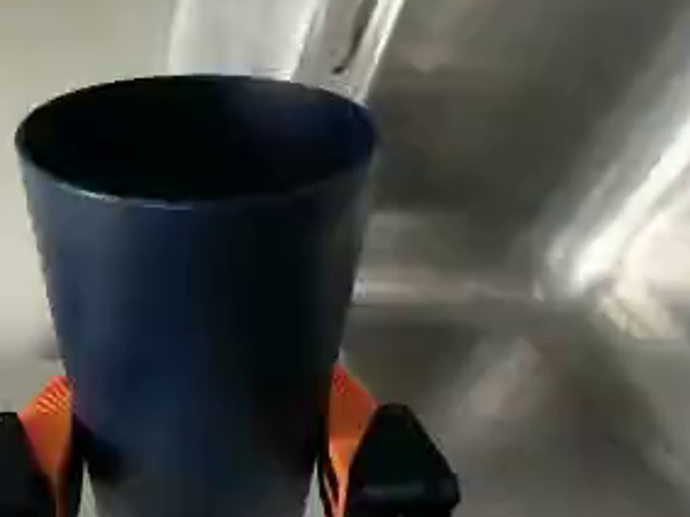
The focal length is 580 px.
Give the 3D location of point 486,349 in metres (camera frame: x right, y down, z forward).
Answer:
(0.089, 0.061, 0.418)

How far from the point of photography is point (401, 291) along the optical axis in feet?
1.471

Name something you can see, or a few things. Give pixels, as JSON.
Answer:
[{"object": "cup", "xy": [198, 335]}]

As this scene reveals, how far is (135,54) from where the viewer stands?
0.454 metres

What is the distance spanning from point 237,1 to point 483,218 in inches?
9.41

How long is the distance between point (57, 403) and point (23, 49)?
37.7 cm

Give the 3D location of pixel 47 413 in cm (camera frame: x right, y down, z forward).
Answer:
(-8.0, 4.3, 14.4)

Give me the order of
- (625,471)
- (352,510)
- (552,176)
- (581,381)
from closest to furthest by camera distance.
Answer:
(352,510), (625,471), (581,381), (552,176)

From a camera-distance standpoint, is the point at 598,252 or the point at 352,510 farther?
the point at 598,252

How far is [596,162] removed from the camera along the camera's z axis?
43.8 cm

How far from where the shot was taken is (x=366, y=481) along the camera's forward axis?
0.130m

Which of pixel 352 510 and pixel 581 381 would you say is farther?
pixel 581 381

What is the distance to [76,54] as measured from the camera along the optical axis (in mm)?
435

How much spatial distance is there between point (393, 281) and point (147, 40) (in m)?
0.270

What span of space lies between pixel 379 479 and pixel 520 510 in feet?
0.776

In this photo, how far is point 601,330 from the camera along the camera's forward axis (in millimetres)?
441

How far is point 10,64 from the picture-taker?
419 mm

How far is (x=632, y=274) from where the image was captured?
44.3 centimetres
